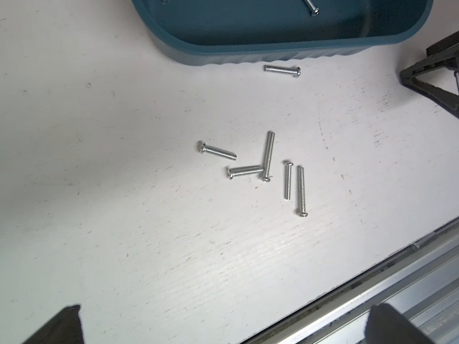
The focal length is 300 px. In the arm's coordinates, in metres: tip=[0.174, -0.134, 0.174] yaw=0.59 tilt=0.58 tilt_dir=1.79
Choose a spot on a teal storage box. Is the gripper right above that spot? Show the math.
Teal storage box: at (269, 53)
Going straight down, the gripper lands at: (186, 228)
Error right in the image ~ 0.053 m
Error up in the image ~ 0.124 m
Image right, in the arm's axes = (cos(yaw), sin(yaw)) = (cos(0.59), sin(0.59)) = (0.831, 0.556)
Image up, in the arm's axes = (-sin(yaw), cos(yaw)) = (-0.556, 0.831)
Move = error right * image right + error up * image up = 0.053 * (0.831, 0.556) + 0.124 * (-0.556, 0.831) = (-0.025, 0.133) m
Target = tip + move = (0.174, -0.134) + (-0.025, 0.133) = (0.149, -0.001) m
Length of the move = sqrt((-0.025)**2 + 0.133**2) = 0.135 m
Lined up (within 0.02 m)? 0.135 >= 0.02, so no
